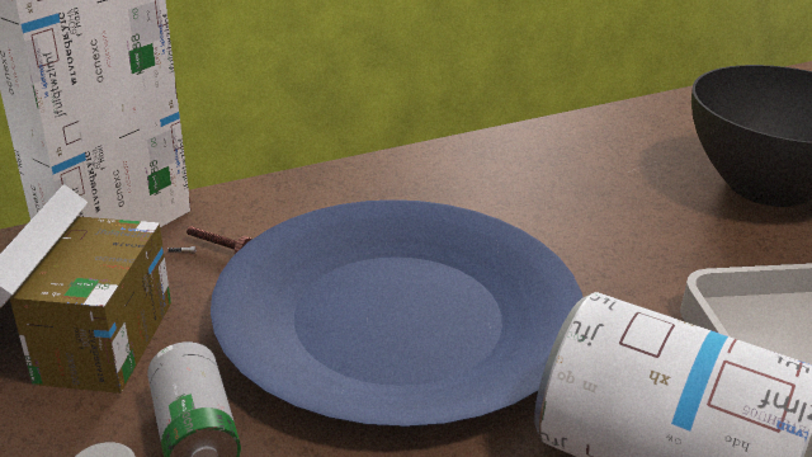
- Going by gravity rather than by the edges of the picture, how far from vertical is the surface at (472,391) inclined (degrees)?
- 69°.
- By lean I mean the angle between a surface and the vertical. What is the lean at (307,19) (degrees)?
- 0°.
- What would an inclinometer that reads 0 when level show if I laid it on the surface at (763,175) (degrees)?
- 60°.
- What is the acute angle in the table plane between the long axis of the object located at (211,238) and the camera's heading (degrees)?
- 64°.
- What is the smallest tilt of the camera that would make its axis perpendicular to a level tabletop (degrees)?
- 58°.
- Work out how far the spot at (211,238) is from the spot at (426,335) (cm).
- 15.9 centimetres.
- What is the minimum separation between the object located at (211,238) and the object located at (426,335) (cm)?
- 1.0 centimetres.
